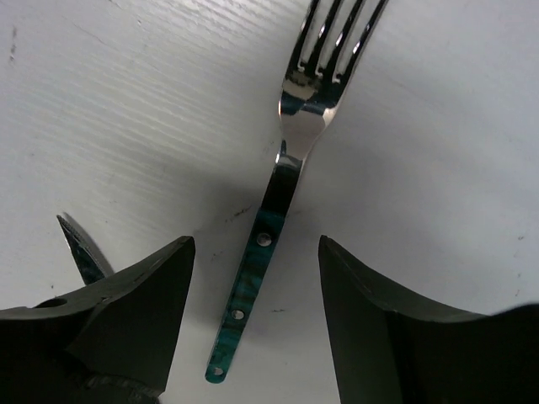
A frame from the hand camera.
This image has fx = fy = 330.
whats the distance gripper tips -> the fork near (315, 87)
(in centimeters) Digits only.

7.1

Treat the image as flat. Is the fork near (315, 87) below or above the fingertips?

above

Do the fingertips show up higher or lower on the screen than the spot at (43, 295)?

higher

